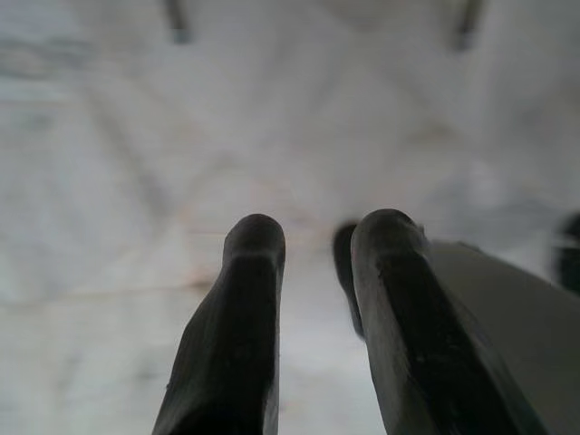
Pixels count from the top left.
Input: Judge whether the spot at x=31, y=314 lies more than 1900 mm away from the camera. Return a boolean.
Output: false
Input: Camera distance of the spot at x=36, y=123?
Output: 744 mm
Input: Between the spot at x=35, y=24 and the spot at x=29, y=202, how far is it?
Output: 347 mm
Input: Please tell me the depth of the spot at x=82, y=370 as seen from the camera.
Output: 738 mm
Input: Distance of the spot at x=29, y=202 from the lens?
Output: 746 mm
